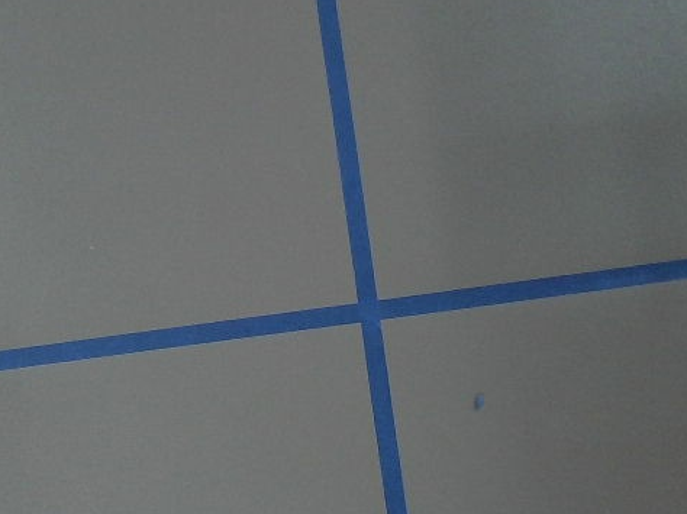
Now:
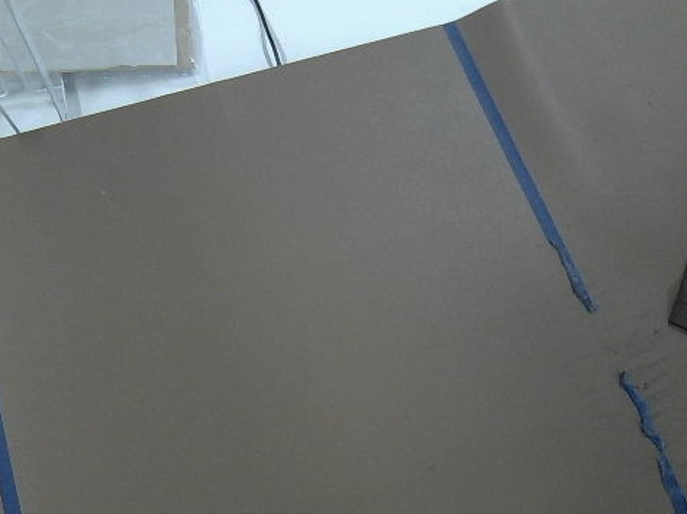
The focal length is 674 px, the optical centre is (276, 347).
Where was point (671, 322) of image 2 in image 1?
out of view
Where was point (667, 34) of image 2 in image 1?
out of view
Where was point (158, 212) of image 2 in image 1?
out of view
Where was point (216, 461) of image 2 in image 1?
[580, 39]
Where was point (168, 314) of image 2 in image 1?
out of view
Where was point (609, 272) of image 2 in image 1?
out of view
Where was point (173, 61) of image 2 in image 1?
out of view
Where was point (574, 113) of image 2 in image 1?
out of view
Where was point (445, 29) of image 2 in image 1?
out of view
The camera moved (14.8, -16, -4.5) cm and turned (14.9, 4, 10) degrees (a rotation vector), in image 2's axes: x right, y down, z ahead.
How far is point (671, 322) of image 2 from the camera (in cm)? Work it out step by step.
Same point in image 1: out of view, so can't triangulate
Depth by eye ≈ 46.5 cm
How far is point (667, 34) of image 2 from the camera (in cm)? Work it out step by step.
Same point in image 1: out of view, so can't triangulate
Depth by eye ≈ 53.6 cm
